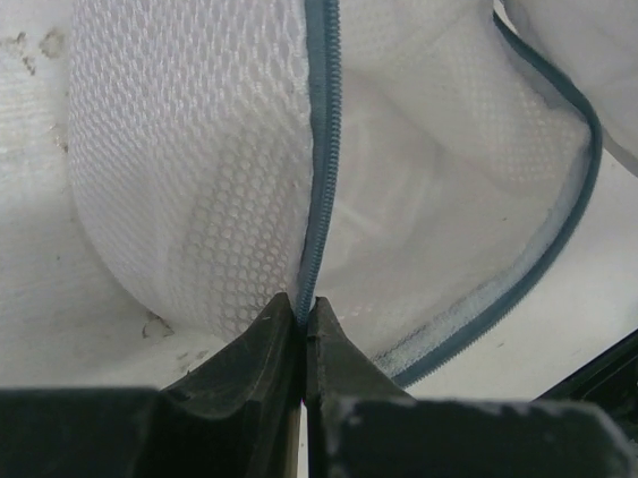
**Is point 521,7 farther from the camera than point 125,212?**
Yes.

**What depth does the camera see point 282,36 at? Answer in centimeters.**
About 12.1 centimetres.

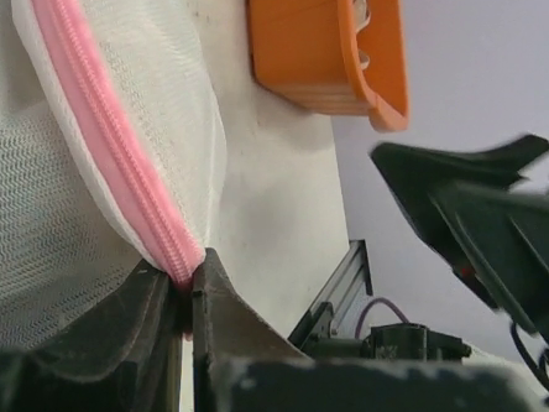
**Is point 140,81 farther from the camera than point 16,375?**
Yes.

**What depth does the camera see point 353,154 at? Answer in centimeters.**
About 80.6 centimetres.

